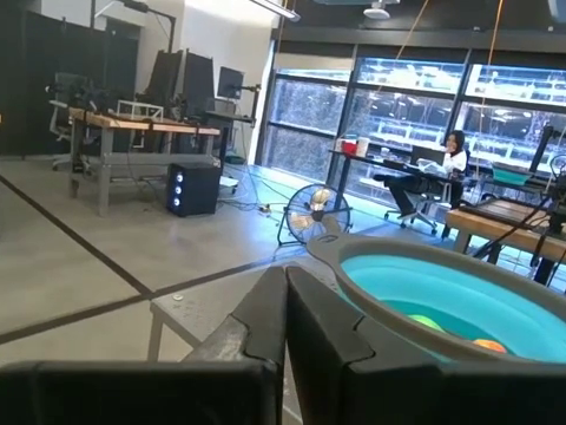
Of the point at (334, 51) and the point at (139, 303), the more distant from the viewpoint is the point at (334, 51).
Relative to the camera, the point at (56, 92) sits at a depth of 4.02 m.
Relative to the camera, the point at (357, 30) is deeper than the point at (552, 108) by 1.00 m.
